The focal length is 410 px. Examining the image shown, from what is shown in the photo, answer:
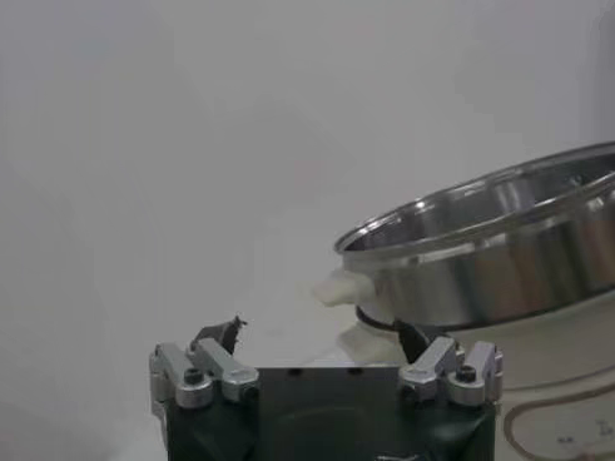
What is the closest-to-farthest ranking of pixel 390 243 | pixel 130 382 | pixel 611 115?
pixel 390 243
pixel 130 382
pixel 611 115

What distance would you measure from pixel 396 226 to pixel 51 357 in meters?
0.54

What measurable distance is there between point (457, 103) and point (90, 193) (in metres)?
0.67

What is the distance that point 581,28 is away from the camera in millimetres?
870

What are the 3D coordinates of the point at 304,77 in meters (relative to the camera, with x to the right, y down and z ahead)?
(-0.005, -0.264, 0.710)

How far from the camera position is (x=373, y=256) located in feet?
1.08

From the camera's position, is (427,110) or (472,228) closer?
(472,228)

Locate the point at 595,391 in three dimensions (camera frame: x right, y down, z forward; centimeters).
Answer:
(20.2, 11.3, 29.2)

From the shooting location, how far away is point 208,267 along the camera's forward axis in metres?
0.67

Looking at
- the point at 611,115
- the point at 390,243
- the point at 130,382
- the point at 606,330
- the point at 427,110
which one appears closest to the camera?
the point at 606,330

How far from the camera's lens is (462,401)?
14.6 cm

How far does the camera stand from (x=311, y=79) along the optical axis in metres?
0.71

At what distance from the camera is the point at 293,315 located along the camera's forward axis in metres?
0.72

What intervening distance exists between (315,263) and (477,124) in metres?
0.42

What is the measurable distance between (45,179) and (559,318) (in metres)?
0.65

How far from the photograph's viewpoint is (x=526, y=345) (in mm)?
293

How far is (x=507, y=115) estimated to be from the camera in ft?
2.71

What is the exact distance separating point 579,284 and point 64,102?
0.66 meters

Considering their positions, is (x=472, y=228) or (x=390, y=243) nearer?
(x=472, y=228)

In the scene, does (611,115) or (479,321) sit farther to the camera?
(611,115)

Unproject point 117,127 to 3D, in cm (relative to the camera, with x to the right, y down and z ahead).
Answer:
(-29.0, -15.7, 61.8)

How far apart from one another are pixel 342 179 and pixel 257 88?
213 millimetres

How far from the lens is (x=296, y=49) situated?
701 millimetres
